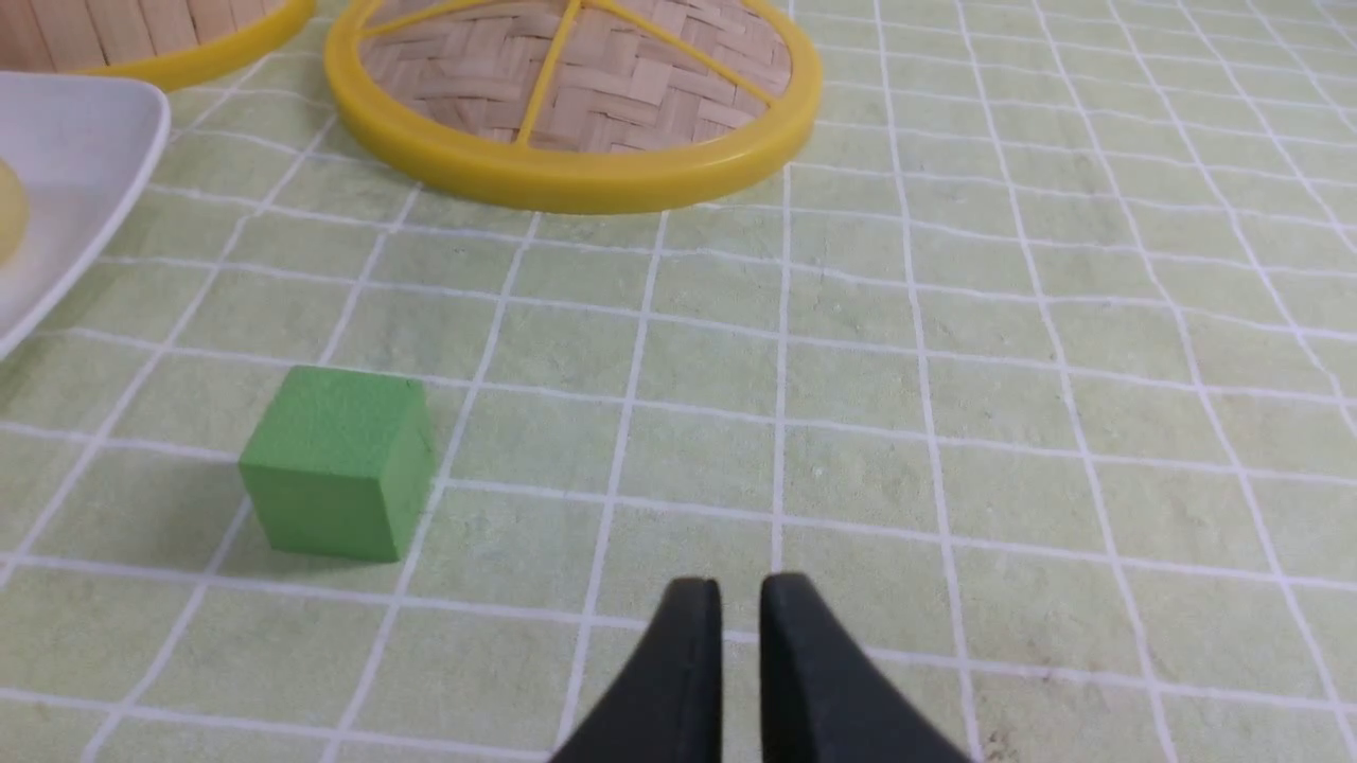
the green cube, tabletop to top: 34 millimeters.
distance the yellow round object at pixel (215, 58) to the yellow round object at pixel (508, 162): 158 millimeters.
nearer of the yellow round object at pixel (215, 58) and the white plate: The white plate.
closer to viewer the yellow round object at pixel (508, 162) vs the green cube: The green cube.
